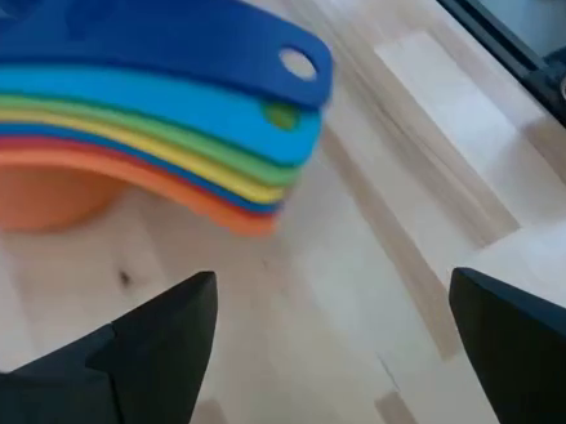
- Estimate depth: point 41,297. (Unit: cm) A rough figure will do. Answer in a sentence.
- Point 41,297 lies at roughly 14 cm from the camera.
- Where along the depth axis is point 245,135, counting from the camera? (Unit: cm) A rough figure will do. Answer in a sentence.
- The range from the camera to point 245,135 is 10 cm.
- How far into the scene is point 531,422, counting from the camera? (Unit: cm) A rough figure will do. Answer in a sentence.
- From the lens, point 531,422 is about 7 cm away.
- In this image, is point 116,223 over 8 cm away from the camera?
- Yes
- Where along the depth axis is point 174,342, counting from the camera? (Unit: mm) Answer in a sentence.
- The camera sees point 174,342 at a depth of 78 mm.
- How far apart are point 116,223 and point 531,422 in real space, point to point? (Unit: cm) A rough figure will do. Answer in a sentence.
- The direct distance between point 116,223 and point 531,422 works out to 14 cm.
